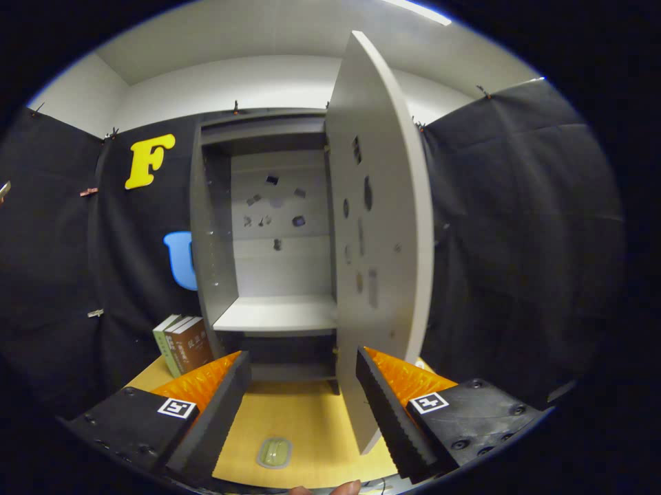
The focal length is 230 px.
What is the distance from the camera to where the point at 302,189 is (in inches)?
32.32

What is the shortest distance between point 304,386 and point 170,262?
846mm

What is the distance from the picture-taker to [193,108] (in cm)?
86.8

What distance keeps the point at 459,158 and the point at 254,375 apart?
1.432 m

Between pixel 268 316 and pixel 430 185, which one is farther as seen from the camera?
pixel 430 185

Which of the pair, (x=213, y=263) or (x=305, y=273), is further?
(x=305, y=273)

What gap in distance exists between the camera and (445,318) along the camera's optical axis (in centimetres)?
116.4

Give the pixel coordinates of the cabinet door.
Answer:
(383,227)

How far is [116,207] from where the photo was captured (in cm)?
74.1

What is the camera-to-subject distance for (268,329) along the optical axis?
1.717 ft

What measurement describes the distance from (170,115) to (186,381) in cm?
146.8

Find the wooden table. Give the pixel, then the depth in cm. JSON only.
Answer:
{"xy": [304, 412], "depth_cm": 47.1}

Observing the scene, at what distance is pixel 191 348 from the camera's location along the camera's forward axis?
1.830 ft

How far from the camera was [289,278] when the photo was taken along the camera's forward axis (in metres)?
0.830

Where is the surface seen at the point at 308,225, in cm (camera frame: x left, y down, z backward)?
(8.2, -9.6, -83.1)

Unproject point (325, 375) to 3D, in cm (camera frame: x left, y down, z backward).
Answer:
(0.4, 40.6, -53.5)

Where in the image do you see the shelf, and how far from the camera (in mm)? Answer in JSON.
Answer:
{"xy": [277, 315], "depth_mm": 614}

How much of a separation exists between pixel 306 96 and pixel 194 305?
4.878 ft

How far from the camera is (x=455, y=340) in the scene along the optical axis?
3.428 ft

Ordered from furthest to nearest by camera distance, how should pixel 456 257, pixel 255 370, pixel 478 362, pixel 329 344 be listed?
1. pixel 456 257
2. pixel 478 362
3. pixel 329 344
4. pixel 255 370
